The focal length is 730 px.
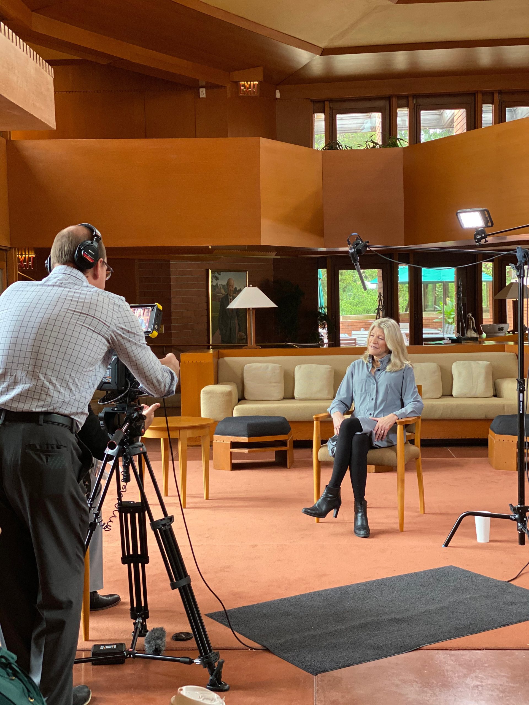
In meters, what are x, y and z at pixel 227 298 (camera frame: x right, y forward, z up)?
(-0.64, 12.65, 0.93)

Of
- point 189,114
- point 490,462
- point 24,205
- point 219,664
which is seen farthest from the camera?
point 189,114

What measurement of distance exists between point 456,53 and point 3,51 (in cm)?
811

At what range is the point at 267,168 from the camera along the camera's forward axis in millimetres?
8906

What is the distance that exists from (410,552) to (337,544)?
416 mm

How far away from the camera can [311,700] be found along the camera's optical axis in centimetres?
240

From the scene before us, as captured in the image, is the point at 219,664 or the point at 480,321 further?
the point at 480,321

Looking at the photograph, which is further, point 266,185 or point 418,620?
point 266,185

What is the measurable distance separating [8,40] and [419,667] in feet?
12.8

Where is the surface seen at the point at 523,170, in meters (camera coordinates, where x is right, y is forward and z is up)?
(3.05, 8.59, 2.13)

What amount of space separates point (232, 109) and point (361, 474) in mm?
8448

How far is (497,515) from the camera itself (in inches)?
154

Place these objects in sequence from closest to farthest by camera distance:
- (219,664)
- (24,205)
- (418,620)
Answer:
(219,664) → (418,620) → (24,205)

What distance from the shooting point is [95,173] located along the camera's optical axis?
28.5 ft

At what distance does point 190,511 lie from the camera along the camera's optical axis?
504 cm

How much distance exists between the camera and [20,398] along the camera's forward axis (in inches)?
80.7

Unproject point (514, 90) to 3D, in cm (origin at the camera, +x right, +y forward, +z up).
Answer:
(394, 1153, 413)

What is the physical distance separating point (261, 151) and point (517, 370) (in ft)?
12.9

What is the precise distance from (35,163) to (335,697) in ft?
25.0

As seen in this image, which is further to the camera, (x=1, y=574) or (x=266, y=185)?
(x=266, y=185)

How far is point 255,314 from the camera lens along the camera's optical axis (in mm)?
12867

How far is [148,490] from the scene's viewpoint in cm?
570

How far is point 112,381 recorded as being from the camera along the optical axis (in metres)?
2.61
